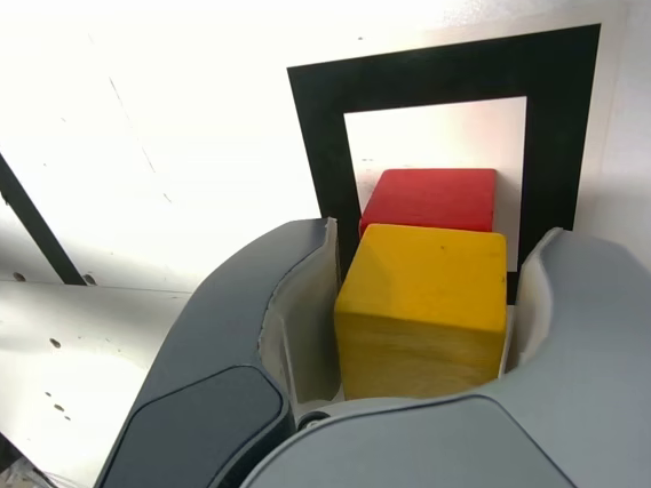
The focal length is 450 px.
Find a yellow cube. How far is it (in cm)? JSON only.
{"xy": [423, 311], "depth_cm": 10.3}
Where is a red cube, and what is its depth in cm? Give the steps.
Pixel: (430, 199)
Opposite edges: (367, 203), (495, 197)
Apparent span = √((495 - 367)² + (203 - 197)²) = 128 px
True span ≈ 4.1 cm
Depth = focal length · true span / apparent span = 450 · 4.1 / 128 = 14.4 cm
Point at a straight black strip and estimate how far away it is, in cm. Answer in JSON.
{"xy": [13, 194], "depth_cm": 24.7}
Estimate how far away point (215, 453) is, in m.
0.06
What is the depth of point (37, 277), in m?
0.29
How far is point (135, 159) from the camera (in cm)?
20.5
